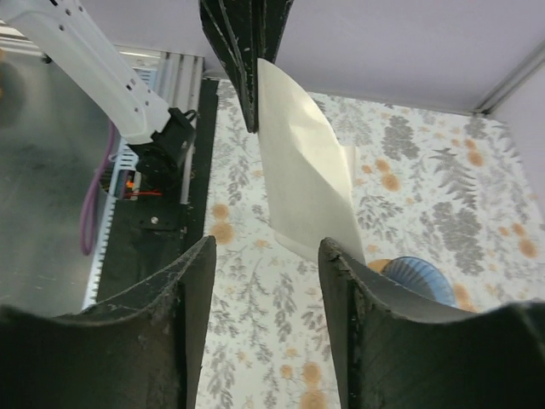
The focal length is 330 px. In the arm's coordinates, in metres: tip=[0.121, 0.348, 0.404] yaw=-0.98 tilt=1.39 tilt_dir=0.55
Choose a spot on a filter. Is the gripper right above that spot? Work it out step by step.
Filter: pixel (417, 274)
Going straight down, the gripper lands at: (216, 343)
Error right in the picture: about 0.225 m
Error up in the picture: about 0.060 m
Picture right, in the arm's axes = (cos(yaw), sin(yaw)) = (cos(-0.98), sin(-0.98)) = (0.557, -0.830)
Picture up, in the arm's axes = (-sin(yaw), cos(yaw)) = (0.830, 0.557)
Move = error right * picture right + error up * picture up = 0.225 * (0.557, -0.830) + 0.060 * (0.830, 0.557) = (0.175, -0.153) m
Target = tip + move = (0.121, 0.348) + (0.175, -0.153) = (0.296, 0.195) m
Length of the move = sqrt(0.175^2 + (-0.153)^2) = 0.232 m
Lined up (within 0.02 m)? 0.232 >= 0.02, so no
